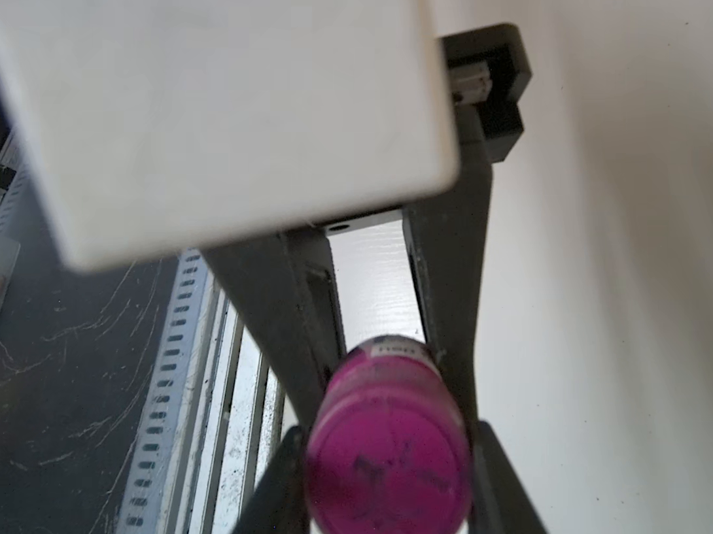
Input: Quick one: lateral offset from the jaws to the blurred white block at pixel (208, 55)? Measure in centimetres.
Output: 1.7 cm left
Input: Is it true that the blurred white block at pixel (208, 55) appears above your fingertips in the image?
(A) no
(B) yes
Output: (B) yes
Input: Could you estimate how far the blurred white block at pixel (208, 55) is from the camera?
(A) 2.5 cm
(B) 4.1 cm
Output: (B) 4.1 cm
